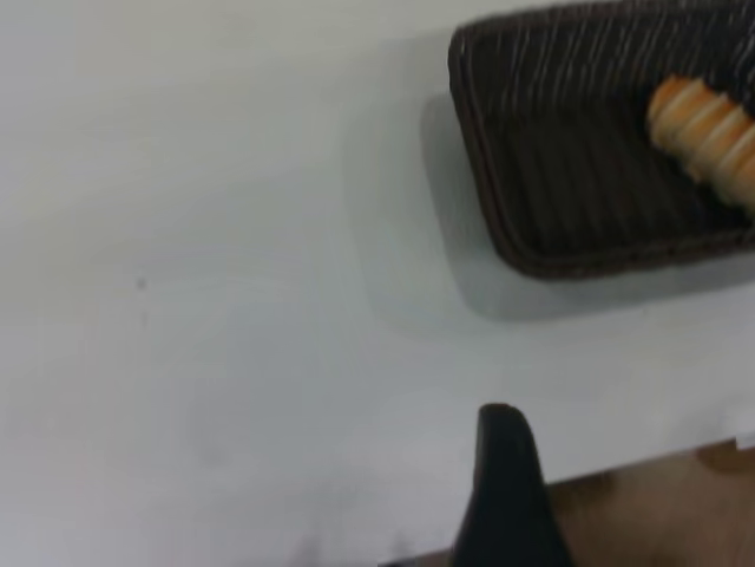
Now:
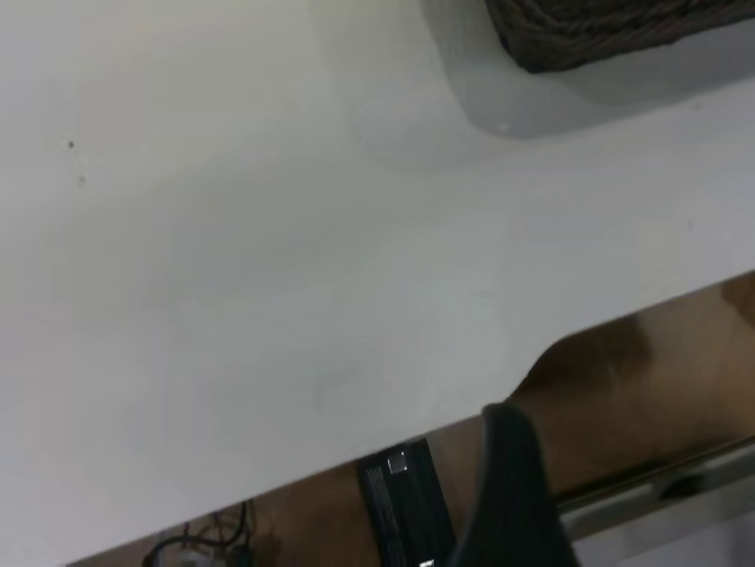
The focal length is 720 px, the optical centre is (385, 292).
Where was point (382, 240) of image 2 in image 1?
[385, 396]
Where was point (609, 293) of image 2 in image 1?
[566, 461]
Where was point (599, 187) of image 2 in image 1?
[565, 370]
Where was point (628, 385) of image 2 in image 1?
[590, 512]
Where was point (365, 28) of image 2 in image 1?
[387, 219]
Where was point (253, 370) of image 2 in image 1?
[266, 498]
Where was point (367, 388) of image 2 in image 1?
[360, 523]
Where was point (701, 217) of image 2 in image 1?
[645, 405]
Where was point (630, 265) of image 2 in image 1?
[585, 439]
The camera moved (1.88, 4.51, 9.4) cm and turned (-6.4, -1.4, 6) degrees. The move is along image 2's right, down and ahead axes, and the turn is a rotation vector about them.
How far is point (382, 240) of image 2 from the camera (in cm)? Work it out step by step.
Same point in image 1: (385, 396)
Lens distortion: small
Corrected for the turn = (385, 396) rotated by (6.4, 1.4, -6) degrees = (409, 314)
Parallax in y = 314 - 240 = 74 px
Pixels from centre = 314 - 292 = 22 px
Depth = (focal length * move down - pixels from centre * move ahead) / parallax = (720 * 4.51 - 22 * 9.4) / 74 = (3247.2 - 206.8) / 74 = 3040.4 / 74 = 41.1 cm
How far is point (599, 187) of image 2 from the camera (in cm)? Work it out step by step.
Same point in image 1: (565, 370)
Lens distortion: small
Corrected for the turn = (565, 370) rotated by (6.4, 1.4, -6) degrees = (586, 269)
Parallax in y = 269 - 187 = 82 px
Pixels from centre = 269 - 292 = -23 px
Depth = (focal length * move down - pixels from centre * move ahead) / parallax = (720 * 4.51 - (-23) * 9.4) / 82 = (3247.2 - (-216.2)) / 82 = 3463.4 / 82 = 42.2 cm
